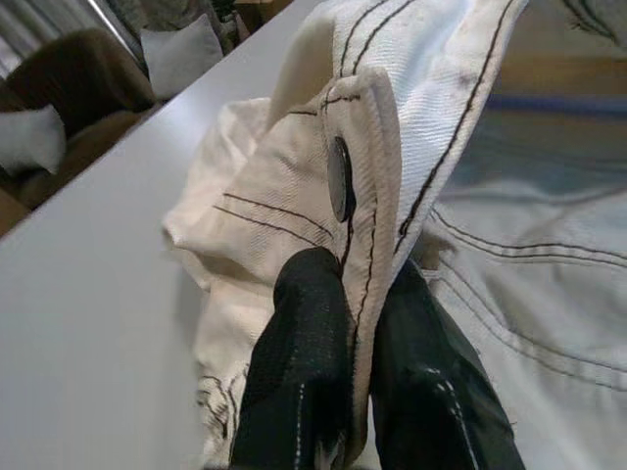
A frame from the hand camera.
ok so point (491, 70) and point (369, 153), which one is further away from the camera in this shot
=> point (491, 70)
Looking at this photo, what's the depth of point (404, 251), in centimeters?
=> 6.5 cm
What's the camera depth reading for point (367, 237), in centimeters?
=> 6.6 cm
At what distance from the camera does point (319, 311) appear, in centimeters?
=> 6.3 cm
Could you work out the distance between point (404, 251) and point (369, 153), in centimeters?
=> 1.7 cm
